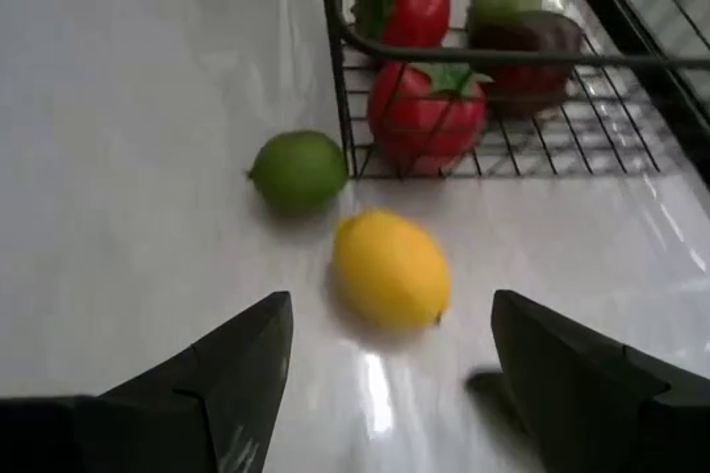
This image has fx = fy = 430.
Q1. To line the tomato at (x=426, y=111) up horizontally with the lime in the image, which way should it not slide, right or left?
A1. Right.

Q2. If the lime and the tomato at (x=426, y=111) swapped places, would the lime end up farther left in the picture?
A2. No.

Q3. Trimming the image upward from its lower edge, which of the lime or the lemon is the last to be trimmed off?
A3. The lime.

